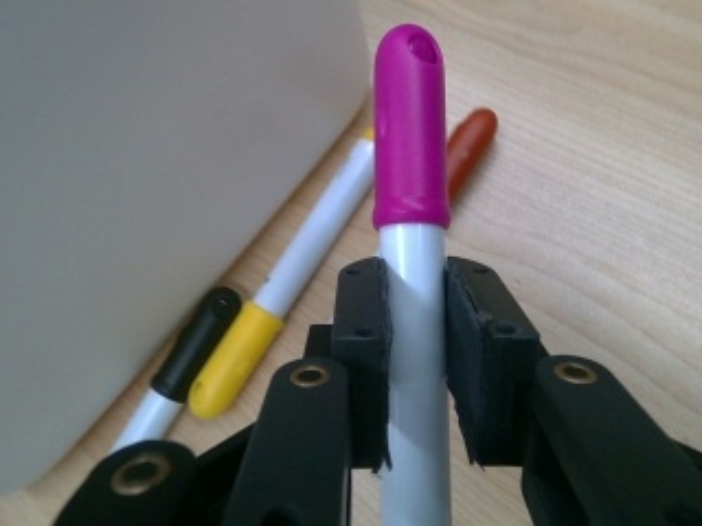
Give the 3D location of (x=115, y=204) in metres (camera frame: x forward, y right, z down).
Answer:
(0.131, -0.063, -0.016)

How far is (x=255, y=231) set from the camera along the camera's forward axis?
195mm

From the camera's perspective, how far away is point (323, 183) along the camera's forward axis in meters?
0.21

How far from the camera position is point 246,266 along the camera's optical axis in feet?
0.67

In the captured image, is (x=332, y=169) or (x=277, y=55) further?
(x=332, y=169)

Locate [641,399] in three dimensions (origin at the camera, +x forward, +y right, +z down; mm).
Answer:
(157, 99, 47)

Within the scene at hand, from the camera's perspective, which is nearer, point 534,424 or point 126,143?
point 534,424

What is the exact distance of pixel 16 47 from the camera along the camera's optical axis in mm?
91

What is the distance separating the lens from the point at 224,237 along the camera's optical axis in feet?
0.59

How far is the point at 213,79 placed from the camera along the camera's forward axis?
0.431 feet

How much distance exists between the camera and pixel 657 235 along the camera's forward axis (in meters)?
0.17

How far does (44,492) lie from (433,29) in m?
0.26

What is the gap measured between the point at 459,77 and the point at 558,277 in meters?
0.10

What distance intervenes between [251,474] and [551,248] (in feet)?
0.51

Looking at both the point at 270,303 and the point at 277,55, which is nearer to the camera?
the point at 277,55

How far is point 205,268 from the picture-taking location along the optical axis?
0.18 metres

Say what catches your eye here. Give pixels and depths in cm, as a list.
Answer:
- pink marker (409, 121): 10.1 cm

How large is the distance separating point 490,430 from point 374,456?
1.9 cm
